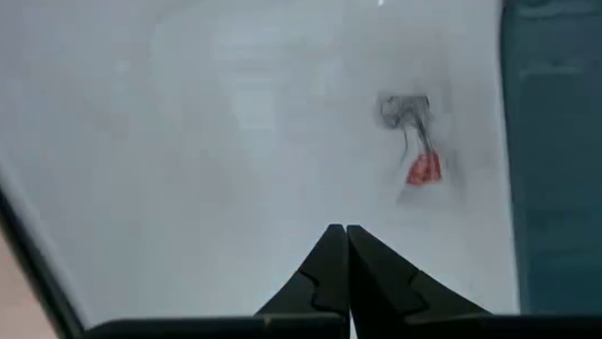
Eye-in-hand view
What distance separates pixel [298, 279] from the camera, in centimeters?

7.1 centimeters

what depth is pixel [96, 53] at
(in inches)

6.9 inches

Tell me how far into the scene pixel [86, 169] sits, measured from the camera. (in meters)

0.199 meters

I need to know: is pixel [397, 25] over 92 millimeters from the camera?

Yes

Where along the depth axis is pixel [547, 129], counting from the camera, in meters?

0.146 meters

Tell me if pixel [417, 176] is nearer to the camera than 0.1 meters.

No

